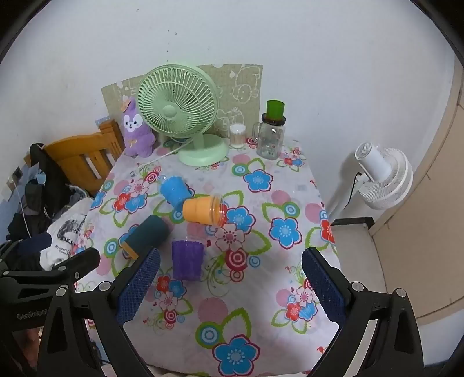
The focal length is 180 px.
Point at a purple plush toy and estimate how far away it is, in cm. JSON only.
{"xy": [139, 138], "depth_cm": 55.5}
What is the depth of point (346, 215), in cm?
115.3
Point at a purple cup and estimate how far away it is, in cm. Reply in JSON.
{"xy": [187, 253], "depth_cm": 31.7}
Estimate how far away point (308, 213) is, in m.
0.439
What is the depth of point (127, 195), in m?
0.493
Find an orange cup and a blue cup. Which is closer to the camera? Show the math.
Orange cup: at (203, 210), depth ≈ 38.0 cm
Blue cup: at (173, 189), depth ≈ 42.4 cm
Comparison: 38.0 < 42.4
Answer: orange cup
